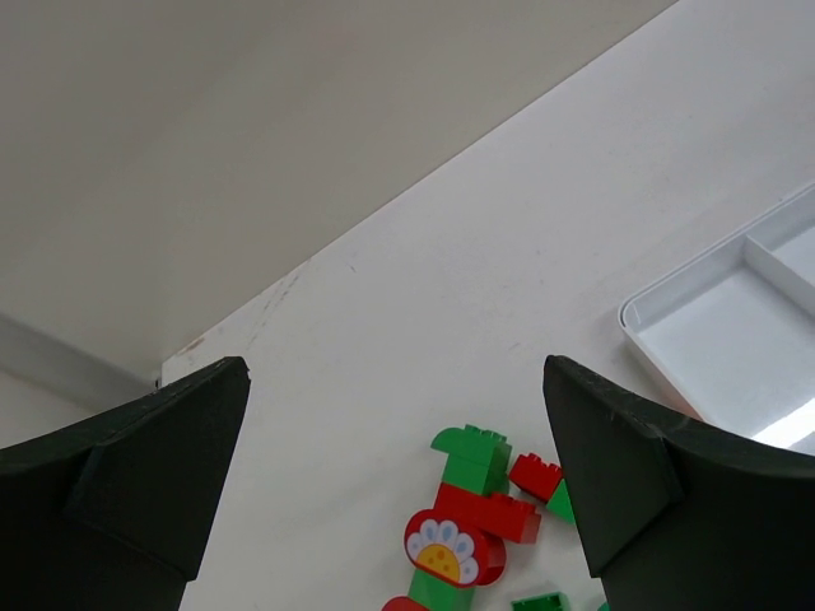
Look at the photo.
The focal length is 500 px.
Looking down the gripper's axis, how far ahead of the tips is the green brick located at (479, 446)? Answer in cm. Close to 6.0 cm.
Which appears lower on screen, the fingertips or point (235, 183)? The fingertips are lower in the shot.
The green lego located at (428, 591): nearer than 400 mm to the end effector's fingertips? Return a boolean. true
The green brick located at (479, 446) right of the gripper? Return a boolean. true
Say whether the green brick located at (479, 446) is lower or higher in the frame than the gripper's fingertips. In the frame, the green brick located at (479, 446) appears lower than the gripper's fingertips.
